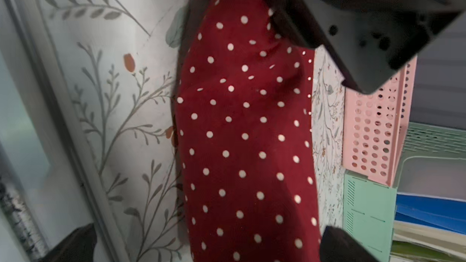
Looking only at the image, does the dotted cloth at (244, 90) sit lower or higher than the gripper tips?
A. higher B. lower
A

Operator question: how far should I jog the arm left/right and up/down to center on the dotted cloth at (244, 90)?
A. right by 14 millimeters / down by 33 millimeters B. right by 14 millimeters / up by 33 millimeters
B

